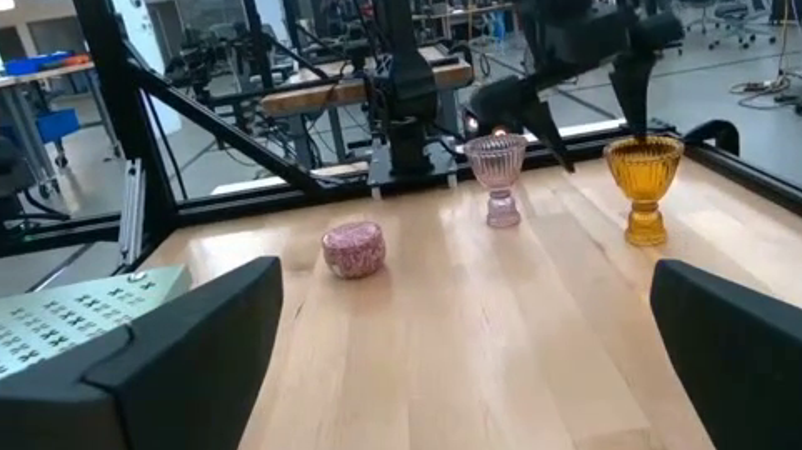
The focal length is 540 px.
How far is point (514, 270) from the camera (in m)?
0.503
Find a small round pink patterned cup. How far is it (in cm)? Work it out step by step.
Pixel: (352, 244)
Edges: (324, 250), (384, 250)
Span in pixels = 384 - 324 = 60 px
Real span ≈ 5.9 cm
Distance = focal length · real span / span in pixels = 540 · 5.9 / 60 = 53.1 cm
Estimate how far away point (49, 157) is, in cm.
430.9
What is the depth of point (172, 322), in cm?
7.5
